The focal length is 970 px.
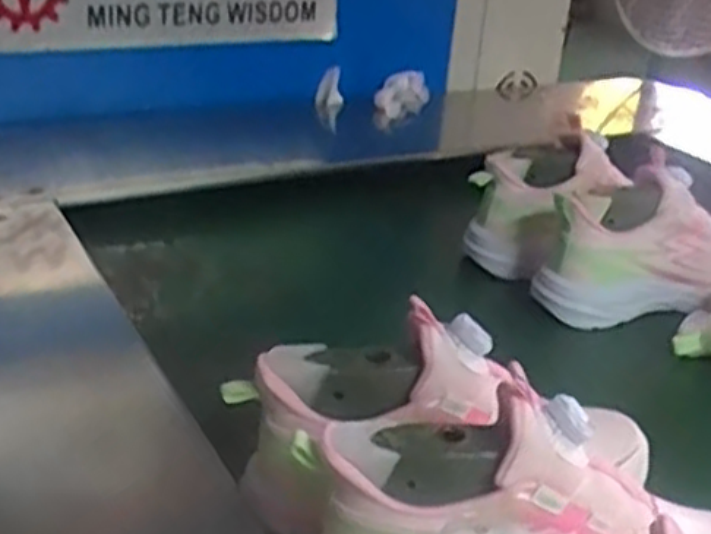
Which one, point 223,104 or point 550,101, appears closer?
point 223,104

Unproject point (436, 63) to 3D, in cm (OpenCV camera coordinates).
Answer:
(11.1, -27.7, 131.6)

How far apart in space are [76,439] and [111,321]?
0.230 meters

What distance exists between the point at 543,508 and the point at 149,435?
3.108 feet

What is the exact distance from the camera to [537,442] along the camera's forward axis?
486mm

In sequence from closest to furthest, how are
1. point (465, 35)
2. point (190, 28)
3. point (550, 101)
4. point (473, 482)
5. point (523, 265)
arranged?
point (473, 482) < point (523, 265) < point (190, 28) < point (465, 35) < point (550, 101)

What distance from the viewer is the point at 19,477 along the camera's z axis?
1315 millimetres

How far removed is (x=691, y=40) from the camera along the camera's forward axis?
1.553 m

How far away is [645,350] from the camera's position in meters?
0.852

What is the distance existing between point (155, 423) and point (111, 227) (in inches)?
16.58

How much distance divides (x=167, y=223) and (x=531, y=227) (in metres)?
0.401

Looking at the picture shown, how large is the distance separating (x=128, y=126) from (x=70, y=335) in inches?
10.78

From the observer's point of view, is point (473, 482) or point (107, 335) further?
point (107, 335)

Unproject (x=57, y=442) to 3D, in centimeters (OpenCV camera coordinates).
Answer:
(-40.0, 23.6, 130.4)

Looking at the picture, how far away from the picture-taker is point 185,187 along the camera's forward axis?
108.4cm

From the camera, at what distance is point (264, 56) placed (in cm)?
122.7

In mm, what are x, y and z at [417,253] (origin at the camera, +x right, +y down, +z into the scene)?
(81, -17, 1261)

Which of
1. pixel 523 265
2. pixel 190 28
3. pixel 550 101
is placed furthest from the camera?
pixel 550 101

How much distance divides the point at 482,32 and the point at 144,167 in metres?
0.492

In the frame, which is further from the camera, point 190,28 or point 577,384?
point 190,28

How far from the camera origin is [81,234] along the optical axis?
980 mm

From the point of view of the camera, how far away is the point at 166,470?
141.6cm

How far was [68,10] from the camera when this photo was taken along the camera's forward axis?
3.580 feet
